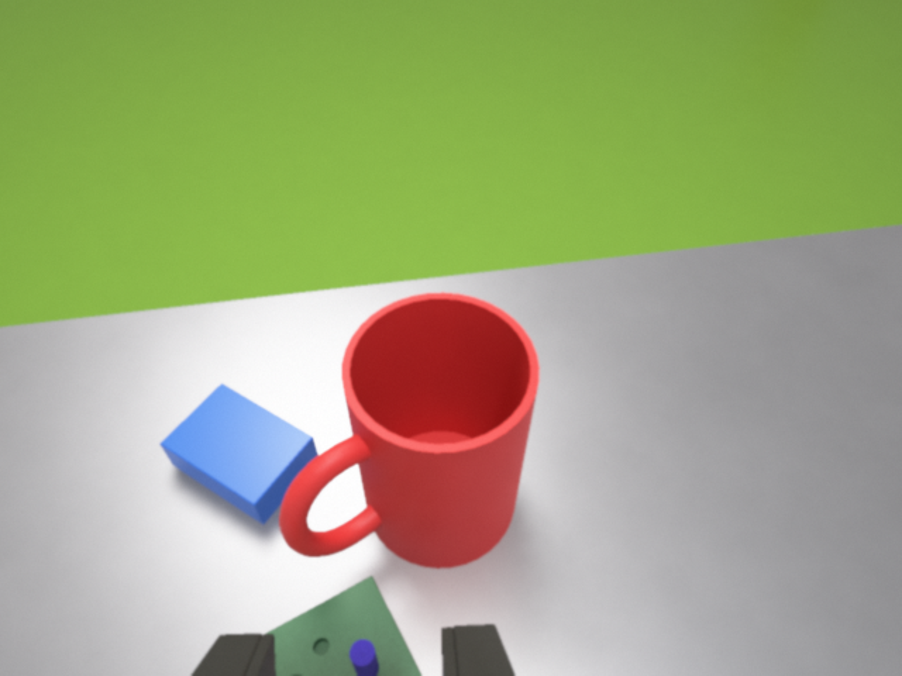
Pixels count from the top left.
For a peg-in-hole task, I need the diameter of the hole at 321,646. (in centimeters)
0.6 cm
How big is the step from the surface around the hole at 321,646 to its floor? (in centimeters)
0.5 cm
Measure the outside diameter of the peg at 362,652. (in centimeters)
0.9 cm
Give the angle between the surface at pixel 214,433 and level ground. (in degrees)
0 deg
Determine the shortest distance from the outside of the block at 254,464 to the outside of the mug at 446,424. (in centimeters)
2.6 cm
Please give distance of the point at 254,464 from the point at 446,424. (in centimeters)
8.9 cm
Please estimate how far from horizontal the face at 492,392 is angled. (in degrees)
90 deg
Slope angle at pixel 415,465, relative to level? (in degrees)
90 deg
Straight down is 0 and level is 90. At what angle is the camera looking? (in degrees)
39 deg
